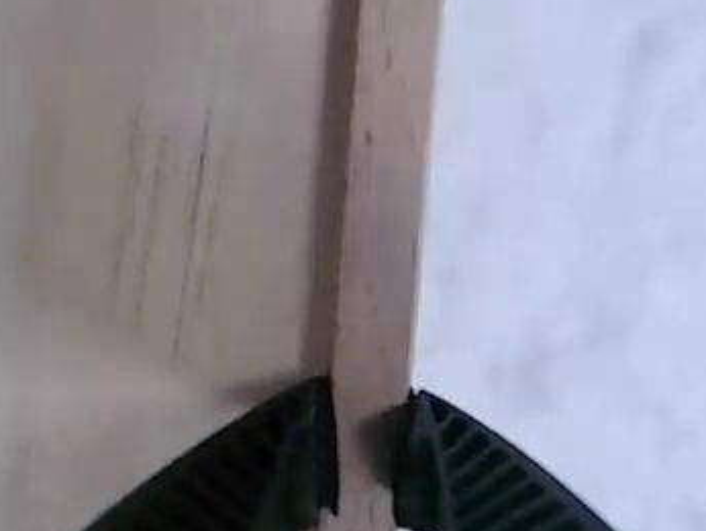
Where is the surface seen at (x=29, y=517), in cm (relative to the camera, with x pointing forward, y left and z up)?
(14.5, 5.0, -3.9)

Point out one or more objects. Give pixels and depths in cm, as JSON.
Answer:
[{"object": "tray", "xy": [388, 78], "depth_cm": 12.4}]

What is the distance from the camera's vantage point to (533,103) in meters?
0.146

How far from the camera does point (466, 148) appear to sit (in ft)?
0.488

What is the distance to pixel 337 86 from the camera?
13.0 cm

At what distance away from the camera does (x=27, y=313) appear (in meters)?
0.140

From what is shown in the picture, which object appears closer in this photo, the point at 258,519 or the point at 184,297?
the point at 258,519

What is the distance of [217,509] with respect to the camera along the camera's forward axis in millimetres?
103

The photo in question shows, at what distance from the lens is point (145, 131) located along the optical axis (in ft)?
0.437

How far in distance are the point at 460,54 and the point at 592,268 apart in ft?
0.140

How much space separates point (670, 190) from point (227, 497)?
0.089 meters

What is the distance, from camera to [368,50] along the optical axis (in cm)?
12.3

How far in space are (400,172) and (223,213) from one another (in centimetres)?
2.7

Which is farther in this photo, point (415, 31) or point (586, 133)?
point (586, 133)

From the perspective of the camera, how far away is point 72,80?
13.2cm

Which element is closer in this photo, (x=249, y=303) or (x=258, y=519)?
(x=258, y=519)

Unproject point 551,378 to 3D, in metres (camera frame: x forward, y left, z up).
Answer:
(0.162, -0.035, -0.020)

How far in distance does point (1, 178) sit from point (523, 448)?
0.323 feet
